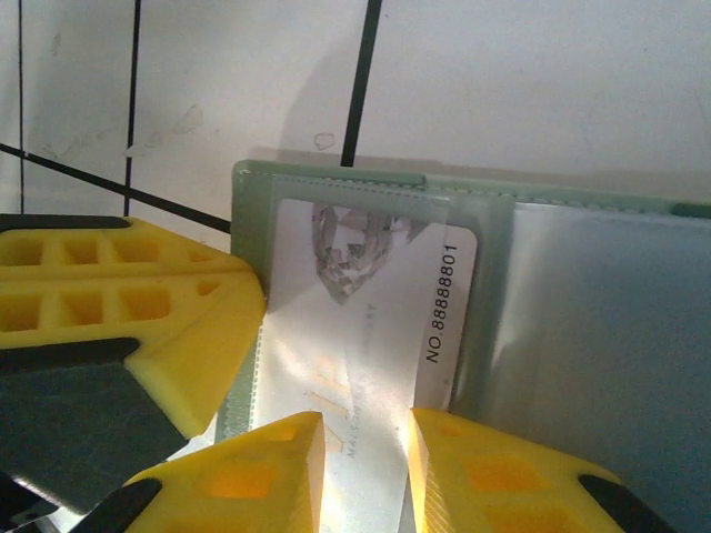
up/down move to align with the white credit card at (367, 289) (tool frame) - Up by 2.3 cm
measured depth of the white credit card at (367, 289) - 10.2 cm
